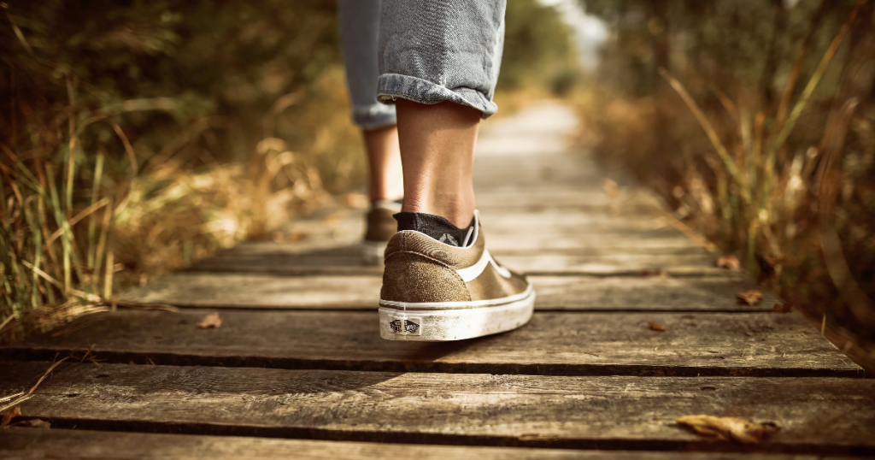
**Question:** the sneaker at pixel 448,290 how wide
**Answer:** 0.100 meters

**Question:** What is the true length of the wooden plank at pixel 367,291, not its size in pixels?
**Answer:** 0.701 meters

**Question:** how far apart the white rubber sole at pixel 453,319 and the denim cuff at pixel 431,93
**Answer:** 0.172 meters

